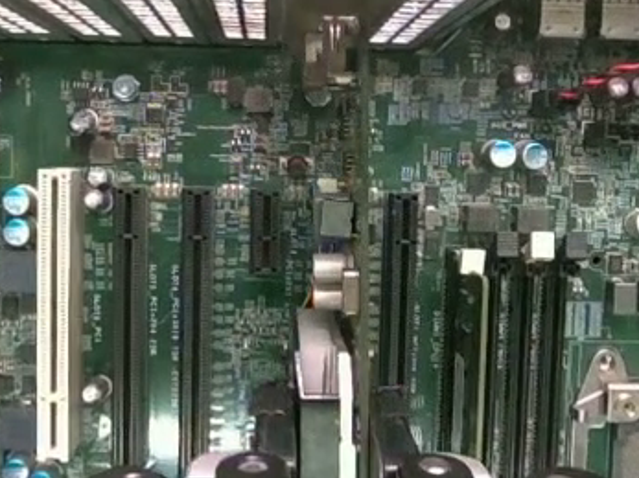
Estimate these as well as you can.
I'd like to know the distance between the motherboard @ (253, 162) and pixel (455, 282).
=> 0.070 m
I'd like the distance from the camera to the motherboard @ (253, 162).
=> 0.219 m
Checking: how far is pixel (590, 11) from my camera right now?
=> 0.208 m
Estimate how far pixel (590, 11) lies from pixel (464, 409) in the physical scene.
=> 0.124 m
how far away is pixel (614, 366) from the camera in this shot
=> 0.234 m
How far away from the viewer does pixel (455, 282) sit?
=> 0.219 m
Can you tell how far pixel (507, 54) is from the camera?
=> 0.221 m
